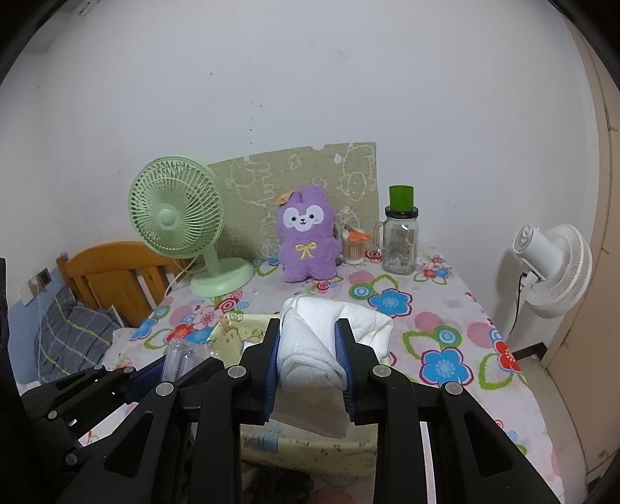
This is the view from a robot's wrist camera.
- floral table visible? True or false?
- True
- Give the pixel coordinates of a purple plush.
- (308, 237)
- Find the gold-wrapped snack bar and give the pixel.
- The camera can't see the gold-wrapped snack bar from here.
